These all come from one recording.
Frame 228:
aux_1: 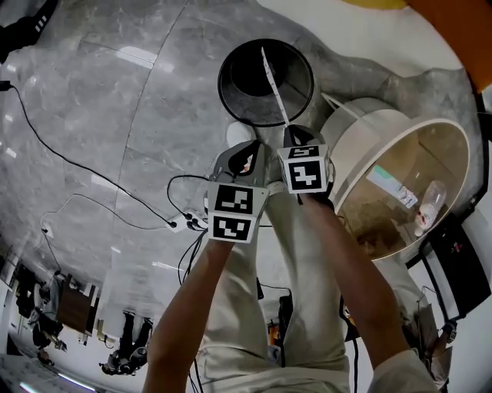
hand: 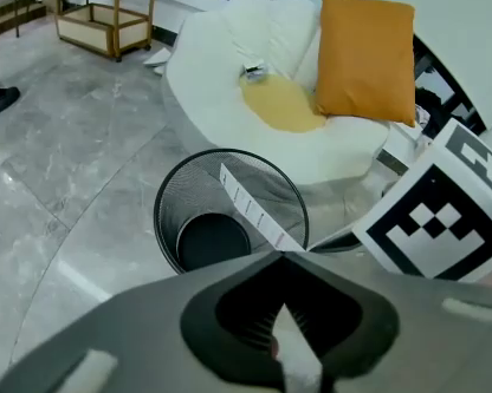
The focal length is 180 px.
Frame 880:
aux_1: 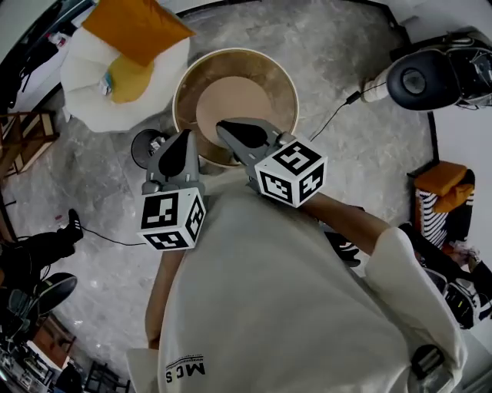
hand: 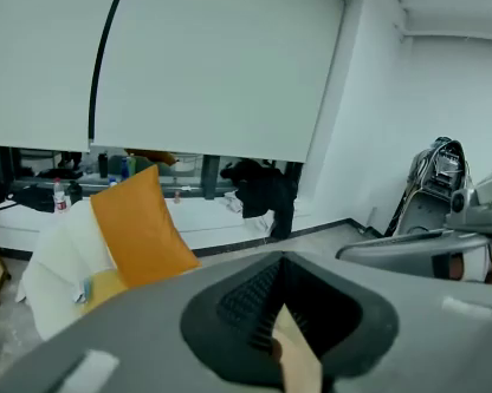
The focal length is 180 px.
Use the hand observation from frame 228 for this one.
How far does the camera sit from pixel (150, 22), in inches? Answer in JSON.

{"value_in": 26.8}

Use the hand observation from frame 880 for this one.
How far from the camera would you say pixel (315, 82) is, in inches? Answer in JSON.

{"value_in": 50.4}

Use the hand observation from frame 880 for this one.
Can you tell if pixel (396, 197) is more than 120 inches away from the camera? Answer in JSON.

{"value": false}

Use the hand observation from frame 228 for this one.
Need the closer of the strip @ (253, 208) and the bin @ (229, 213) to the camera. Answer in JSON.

{"value": "strip"}

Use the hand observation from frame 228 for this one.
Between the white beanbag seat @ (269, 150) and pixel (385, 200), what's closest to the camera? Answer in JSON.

{"value": "pixel (385, 200)"}

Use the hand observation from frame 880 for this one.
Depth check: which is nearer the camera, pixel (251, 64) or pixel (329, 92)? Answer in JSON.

{"value": "pixel (251, 64)"}

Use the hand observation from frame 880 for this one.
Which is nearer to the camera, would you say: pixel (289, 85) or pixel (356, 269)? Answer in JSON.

{"value": "pixel (356, 269)"}

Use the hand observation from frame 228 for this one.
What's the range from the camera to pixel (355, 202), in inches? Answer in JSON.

{"value_in": 29.8}

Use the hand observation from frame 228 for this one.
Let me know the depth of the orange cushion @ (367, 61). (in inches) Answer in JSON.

{"value_in": 15.7}

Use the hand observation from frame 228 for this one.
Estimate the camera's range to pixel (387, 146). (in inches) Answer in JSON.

{"value_in": 36.8}

